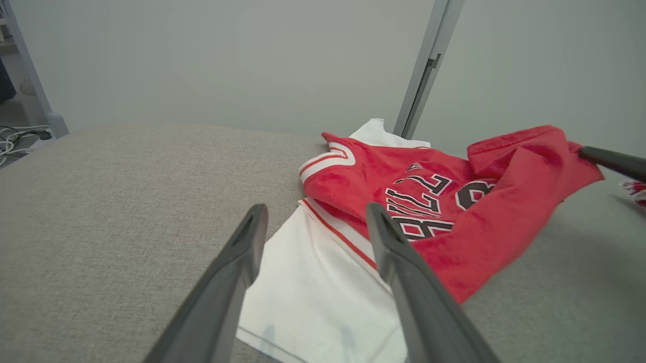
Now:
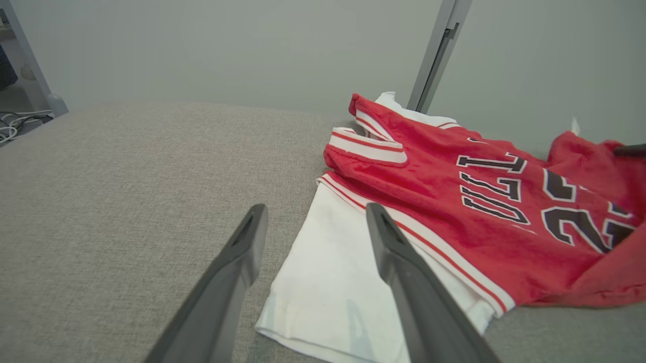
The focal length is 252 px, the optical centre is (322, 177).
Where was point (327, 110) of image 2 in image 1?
[319, 132]
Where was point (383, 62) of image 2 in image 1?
[371, 88]
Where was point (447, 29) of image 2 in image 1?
[430, 59]
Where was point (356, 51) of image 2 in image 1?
[346, 78]
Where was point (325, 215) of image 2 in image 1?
[309, 234]
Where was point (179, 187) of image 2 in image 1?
[177, 208]
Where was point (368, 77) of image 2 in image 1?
[357, 102]
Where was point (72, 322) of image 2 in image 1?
[78, 331]
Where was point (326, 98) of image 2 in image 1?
[317, 121]
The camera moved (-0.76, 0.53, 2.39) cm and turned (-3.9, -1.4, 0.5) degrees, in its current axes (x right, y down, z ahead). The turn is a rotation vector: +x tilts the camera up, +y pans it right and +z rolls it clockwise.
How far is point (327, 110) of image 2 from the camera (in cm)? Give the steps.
Same point in image 1: (319, 132)
Lens distortion: small
Corrected for the turn = (319, 132) rotated by (3.9, 1.4, -0.5) degrees = (325, 114)
Shift in y = 114 − 110 = 4 px, too small to triangulate
Depth by eye ≈ 68.2 cm
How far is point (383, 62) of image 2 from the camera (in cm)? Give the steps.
Same point in image 1: (371, 88)
Lens distortion: small
Corrected for the turn = (371, 88) rotated by (3.9, 1.4, -0.5) degrees = (378, 67)
Shift in x = 378 − 383 = -5 px, too small to triangulate
Depth by eye ≈ 61.3 cm
